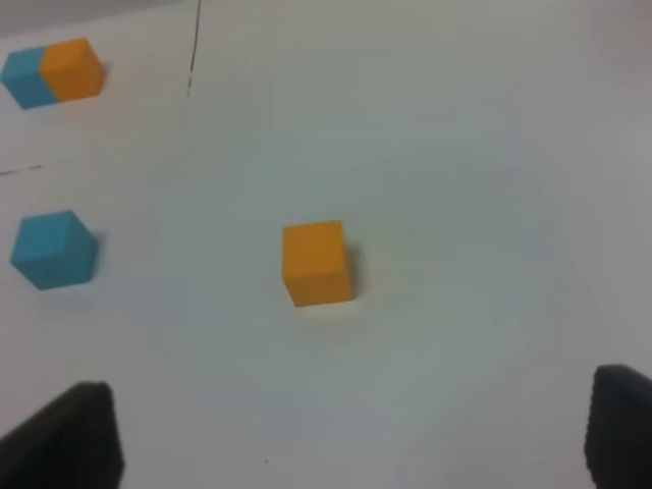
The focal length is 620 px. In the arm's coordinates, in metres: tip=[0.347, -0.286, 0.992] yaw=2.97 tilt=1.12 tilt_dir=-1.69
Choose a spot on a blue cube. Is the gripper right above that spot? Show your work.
Blue cube: at (53, 247)
Where the gripper would land: below the image
Gap right in the image ~ -0.171 m
Gap up in the image ~ 0.184 m
Image right, in the arm's axes = (cos(yaw), sin(yaw)) = (cos(2.97), sin(2.97)) = (-0.985, 0.171)
Image up, in the arm's axes = (-sin(yaw), cos(yaw)) = (-0.171, -0.985)
Move = gap right * image right + gap up * image up = -0.171 * (-0.985, 0.171) + 0.184 * (-0.171, -0.985) = (0.137, -0.210) m
New position = tip + move = (0.347, -0.286) + (0.137, -0.210) = (0.484, -0.496) m
Distance to move = sqrt(0.137**2 + (-0.210)**2) = 0.251 m
Lined up (within 0.02 m)? 0.251 >= 0.02, so no
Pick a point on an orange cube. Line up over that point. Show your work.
Orange cube: at (318, 263)
Where the gripper would land: below the image
Gap right in the image ~ -0.017 m
Gap up in the image ~ 0.154 m
Image right, in the arm's axes = (cos(yaw), sin(yaw)) = (cos(2.97), sin(2.97)) = (-0.985, 0.171)
Image up, in the arm's axes = (-sin(yaw), cos(yaw)) = (-0.171, -0.985)
Move = gap right * image right + gap up * image up = -0.017 * (-0.985, 0.171) + 0.154 * (-0.171, -0.985) = (-0.010, -0.155) m
New position = tip + move = (0.347, -0.286) + (-0.010, -0.155) = (0.337, -0.441) m
Distance to move = sqrt((-0.010)**2 + (-0.155)**2) = 0.155 m
Already lined up (within 0.02 m)? 0.155 >= 0.02, so no
